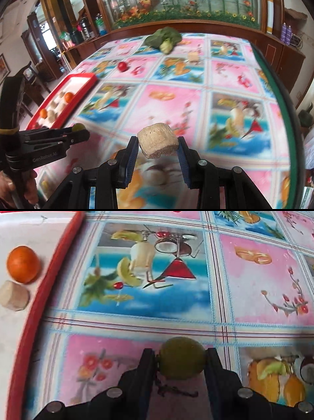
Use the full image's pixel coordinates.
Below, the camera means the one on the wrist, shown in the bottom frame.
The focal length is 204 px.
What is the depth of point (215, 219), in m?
0.263
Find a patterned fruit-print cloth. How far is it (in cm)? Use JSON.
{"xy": [264, 259], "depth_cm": 23.7}
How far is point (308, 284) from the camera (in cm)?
23.2
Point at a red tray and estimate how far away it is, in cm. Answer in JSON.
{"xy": [62, 246], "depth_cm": 15.8}
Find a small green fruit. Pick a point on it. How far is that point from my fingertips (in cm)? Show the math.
Where the fingertips would meet: at (178, 354), depth ~ 13.1 cm
Small green fruit: at (182, 357), depth ~ 10.2 cm
Ahead = object depth - fingertip depth = 10.2 - 13.1 = -2.9 cm
Right of the fingertips ~ 0.2 cm
Down from the fingertips ~ -0.6 cm
Straight-line distance = sqrt(ahead**2 + right**2 + down**2) = sqrt((-2.9)**2 + 0.2**2 + (-0.6)**2) = 3.0 cm
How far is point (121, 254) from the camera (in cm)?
20.1
